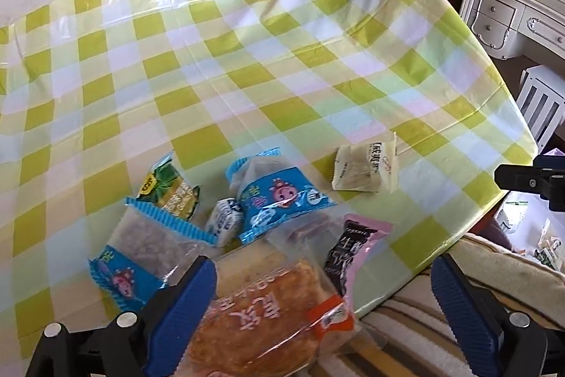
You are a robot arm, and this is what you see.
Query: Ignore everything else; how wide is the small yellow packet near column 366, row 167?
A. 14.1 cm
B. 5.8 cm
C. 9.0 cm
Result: B
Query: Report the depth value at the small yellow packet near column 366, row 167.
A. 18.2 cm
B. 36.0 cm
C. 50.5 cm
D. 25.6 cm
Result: D
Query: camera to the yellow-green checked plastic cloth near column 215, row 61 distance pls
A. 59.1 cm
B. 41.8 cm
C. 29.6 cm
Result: B
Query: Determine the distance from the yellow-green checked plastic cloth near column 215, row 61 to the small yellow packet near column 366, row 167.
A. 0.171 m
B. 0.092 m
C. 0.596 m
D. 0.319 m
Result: D
